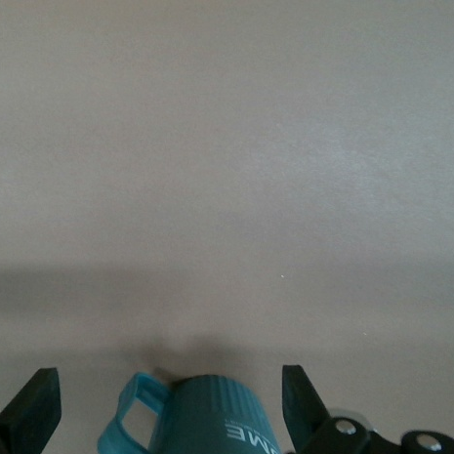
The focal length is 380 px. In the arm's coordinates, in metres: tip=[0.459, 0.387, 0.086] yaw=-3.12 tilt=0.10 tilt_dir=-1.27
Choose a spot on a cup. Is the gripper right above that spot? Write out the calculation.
Cup: at (208, 424)
Going straight down, the gripper lands at: (182, 323)
Gap right in the picture: about 0.015 m
Gap up in the picture: about -0.037 m
Picture right, in the arm's axes = (cos(yaw), sin(yaw)) = (cos(-3.12), sin(-3.12)) = (-1.000, -0.022)
Picture up, in the arm's axes = (-sin(yaw), cos(yaw)) = (0.022, -1.000)
Move = gap right * picture right + gap up * picture up = 0.015 * (-1.000, -0.022) + (-0.037) * (0.022, -1.000) = (-0.016, 0.037) m
New position = tip + move = (0.459, 0.387) + (-0.016, 0.037) = (0.443, 0.424) m
Distance to move = sqrt((-0.016)^2 + 0.037^2) = 0.040 m
Lined up (within 0.02 m)? 0.040 >= 0.02, so no
